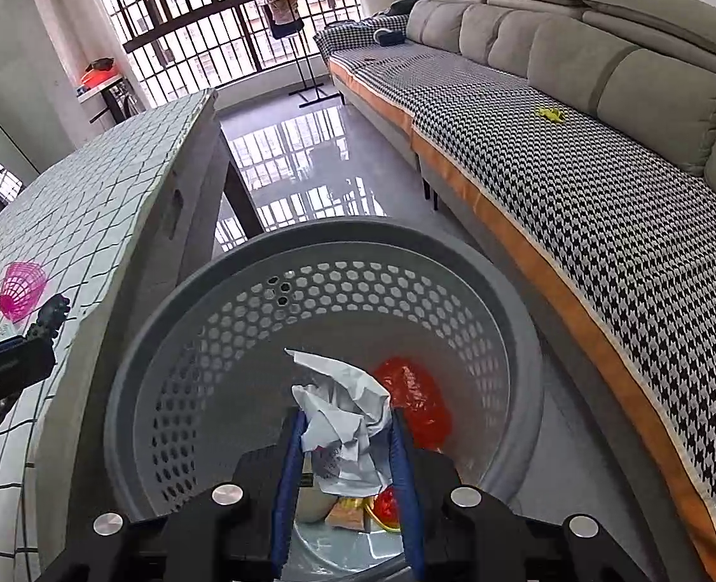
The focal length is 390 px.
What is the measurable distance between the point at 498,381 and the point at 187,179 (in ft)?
1.620

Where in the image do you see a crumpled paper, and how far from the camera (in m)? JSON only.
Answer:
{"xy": [343, 419], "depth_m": 0.110}

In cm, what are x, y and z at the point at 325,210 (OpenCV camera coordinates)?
(-13.9, -35.3, 169.4)

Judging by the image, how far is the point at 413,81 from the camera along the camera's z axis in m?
1.400

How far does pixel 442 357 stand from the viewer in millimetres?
304

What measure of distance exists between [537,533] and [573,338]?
67.7 cm

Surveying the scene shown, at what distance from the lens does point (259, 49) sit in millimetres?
3216

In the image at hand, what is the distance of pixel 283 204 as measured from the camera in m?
1.822

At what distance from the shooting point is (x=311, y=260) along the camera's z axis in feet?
1.012

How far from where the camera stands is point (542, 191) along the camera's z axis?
2.289ft

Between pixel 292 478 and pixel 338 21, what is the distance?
11.153 feet

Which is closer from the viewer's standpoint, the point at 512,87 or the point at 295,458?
the point at 295,458

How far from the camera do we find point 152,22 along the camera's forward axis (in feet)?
8.712

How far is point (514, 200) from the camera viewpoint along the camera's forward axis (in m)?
0.744

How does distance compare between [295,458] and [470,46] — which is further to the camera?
[470,46]

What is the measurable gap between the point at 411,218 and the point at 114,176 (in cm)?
119.0

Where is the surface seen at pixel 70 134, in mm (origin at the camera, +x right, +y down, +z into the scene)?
(-1724, -1014, 1764)

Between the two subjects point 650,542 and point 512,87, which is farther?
point 512,87
